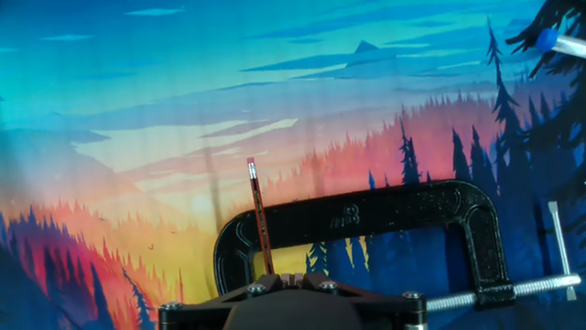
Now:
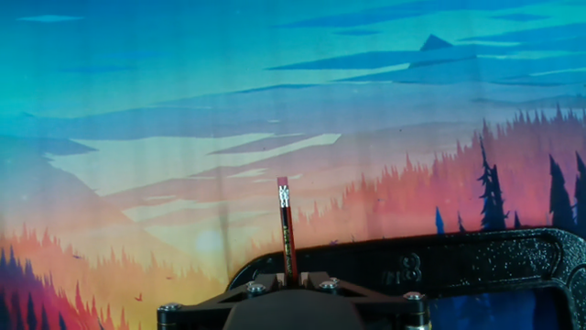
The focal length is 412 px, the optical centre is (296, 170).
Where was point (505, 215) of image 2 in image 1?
[419, 174]
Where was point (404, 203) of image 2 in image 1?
[345, 169]
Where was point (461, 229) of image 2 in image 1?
[387, 185]
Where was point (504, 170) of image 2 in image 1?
[418, 141]
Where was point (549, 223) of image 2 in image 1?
[453, 177]
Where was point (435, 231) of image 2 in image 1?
[368, 187]
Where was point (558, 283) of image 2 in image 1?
[458, 220]
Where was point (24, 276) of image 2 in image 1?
[61, 235]
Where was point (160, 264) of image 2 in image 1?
[165, 222]
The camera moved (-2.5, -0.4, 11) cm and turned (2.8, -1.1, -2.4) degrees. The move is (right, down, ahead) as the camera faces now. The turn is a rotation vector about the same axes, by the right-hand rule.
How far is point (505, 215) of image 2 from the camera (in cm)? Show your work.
In image 1: (419, 174)
Lens distortion: small
Without the rotation = (419, 174) rotated by (-2.8, 1.1, 2.4) degrees = (427, 200)
Shift in x = 427 − 505 = -78 px
Pixels from centre = 427 − 296 = 131 px
Depth = (focal length × move right − pixels from centre × move ahead) / shift = (412 × (-2.5) − 131 × 11) / (-78) = (-1030 − 1441) / (-78) = -2471 / (-78) = 31.7 cm
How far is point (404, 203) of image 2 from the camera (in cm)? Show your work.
In image 1: (345, 169)
Lens distortion: small
Without the rotation = (345, 169) rotated by (-2.8, 1.1, 2.4) degrees = (353, 191)
Shift in x = 353 − 404 = -51 px
Pixels from centre = 353 − 296 = 57 px
Depth = (focal length × move right − pixels from centre × move ahead) / shift = (412 × (-2.5) − 57 × 11) / (-51) = (-1030 − 627) / (-51) = -1657 / (-51) = 32.5 cm
